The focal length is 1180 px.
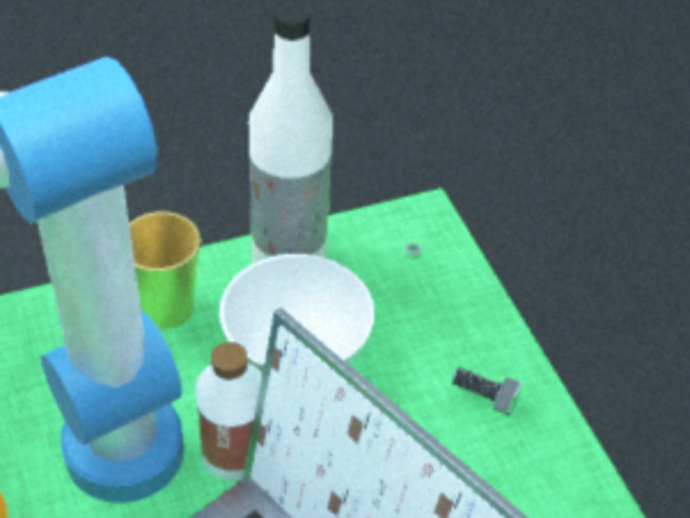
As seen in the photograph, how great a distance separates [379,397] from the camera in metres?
0.845

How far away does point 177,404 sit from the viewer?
1086 millimetres

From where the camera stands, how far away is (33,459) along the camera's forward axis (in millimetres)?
1037

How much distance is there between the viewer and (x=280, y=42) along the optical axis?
3.303 ft

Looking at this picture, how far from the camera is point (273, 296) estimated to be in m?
1.155

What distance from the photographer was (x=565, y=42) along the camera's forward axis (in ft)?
8.481
